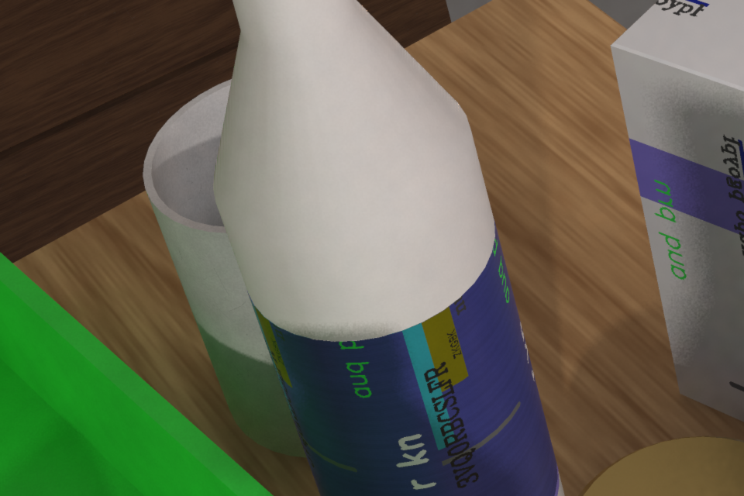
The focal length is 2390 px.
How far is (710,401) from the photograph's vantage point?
83.3cm

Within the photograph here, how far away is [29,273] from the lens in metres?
0.973

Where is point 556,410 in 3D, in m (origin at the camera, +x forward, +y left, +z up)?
(0.851, -0.066, -0.058)

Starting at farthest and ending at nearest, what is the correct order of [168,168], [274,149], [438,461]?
1. [168,168]
2. [438,461]
3. [274,149]

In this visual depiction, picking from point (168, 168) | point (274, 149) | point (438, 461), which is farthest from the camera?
point (168, 168)

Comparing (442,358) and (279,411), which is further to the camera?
(279,411)

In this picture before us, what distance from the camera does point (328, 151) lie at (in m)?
0.647

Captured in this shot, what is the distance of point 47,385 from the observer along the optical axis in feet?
2.922

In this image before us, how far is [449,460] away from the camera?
71.6cm

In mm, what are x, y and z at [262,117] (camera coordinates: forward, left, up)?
(650, 30, 36)

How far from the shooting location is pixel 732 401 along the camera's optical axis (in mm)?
822

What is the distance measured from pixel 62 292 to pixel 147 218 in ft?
0.162

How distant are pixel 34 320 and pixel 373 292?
21.5 cm

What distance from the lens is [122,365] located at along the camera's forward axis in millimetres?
807

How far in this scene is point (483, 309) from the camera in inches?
27.34

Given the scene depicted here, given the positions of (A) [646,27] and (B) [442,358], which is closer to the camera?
(B) [442,358]

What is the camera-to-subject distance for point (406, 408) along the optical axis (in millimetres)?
699

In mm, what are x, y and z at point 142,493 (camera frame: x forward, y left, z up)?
(862, 83, -89)

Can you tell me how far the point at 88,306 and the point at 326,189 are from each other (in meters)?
0.318

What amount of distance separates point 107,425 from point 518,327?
189mm

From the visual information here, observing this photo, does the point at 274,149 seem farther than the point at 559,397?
No

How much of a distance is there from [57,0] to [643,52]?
3.218ft

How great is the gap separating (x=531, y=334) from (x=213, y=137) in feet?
0.454
